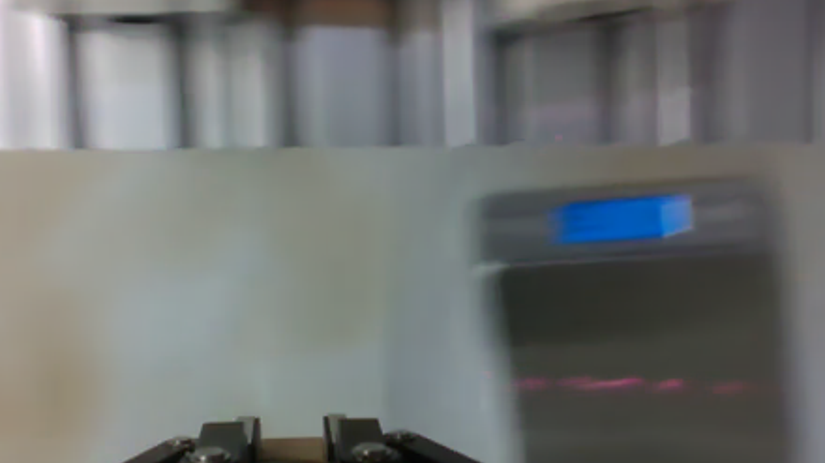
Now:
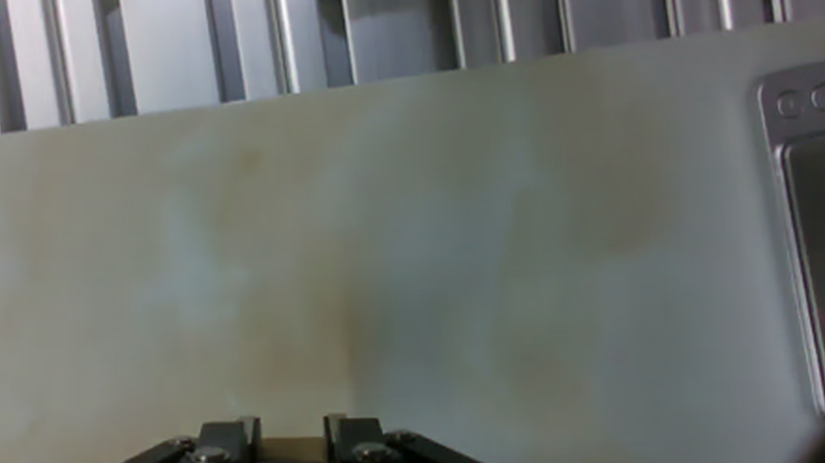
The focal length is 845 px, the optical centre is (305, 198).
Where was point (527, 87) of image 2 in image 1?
[259, 178]
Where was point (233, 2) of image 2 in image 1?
out of view
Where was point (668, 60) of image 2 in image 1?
[397, 169]
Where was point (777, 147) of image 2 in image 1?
[481, 268]
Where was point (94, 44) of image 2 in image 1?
out of view
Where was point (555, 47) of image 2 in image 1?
[293, 142]
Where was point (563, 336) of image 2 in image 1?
[266, 421]
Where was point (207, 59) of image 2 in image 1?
out of view
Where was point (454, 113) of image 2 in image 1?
[185, 194]
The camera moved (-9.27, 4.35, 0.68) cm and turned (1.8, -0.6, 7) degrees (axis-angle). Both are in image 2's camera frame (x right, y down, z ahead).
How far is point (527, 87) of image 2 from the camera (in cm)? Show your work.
Same point in image 1: (259, 178)
Lens distortion: small
With the camera's turn undone = (259, 178) rotated by (-1.8, 0.6, -7) degrees = (267, 210)
Parallax in x = 267 - 527 = -260 px
Pixels from centre = 267 - 305 = -38 px
Depth = (focal length * move right - pixels from centre * move ahead) / parallax = (845 * (-9.27) - (-38) * 0.68) / (-260) = (-7833.15 - (-25.84)) / (-260) = -7807.31 / (-260) = 30.0 cm
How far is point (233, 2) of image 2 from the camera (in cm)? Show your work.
Same point in image 1: out of view, so can't triangulate
Depth by eye: about 30.1 cm
